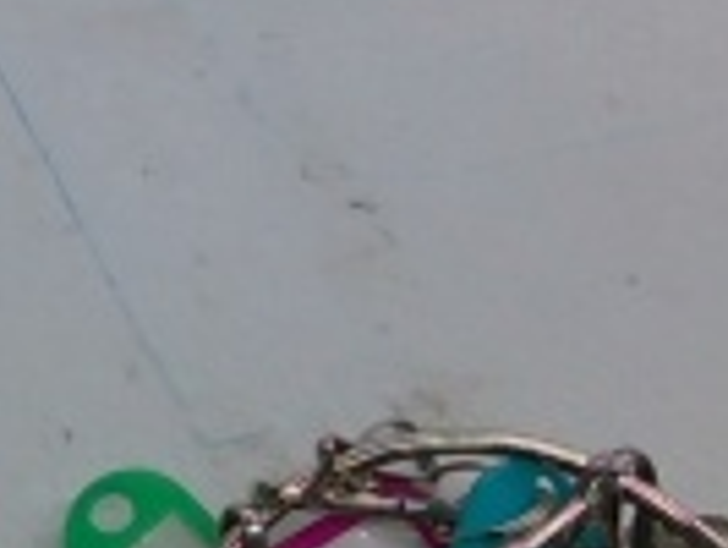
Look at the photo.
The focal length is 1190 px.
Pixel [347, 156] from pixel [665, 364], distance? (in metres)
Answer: 0.08 m
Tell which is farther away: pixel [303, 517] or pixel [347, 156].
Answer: pixel [347, 156]
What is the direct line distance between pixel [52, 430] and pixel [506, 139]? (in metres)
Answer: 0.14 m
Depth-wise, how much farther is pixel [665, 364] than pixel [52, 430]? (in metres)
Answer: 0.04 m
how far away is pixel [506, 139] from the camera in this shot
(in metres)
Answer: 0.30 m
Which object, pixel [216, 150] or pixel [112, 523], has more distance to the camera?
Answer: pixel [216, 150]
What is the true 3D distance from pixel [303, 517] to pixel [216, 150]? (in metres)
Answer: 0.11 m
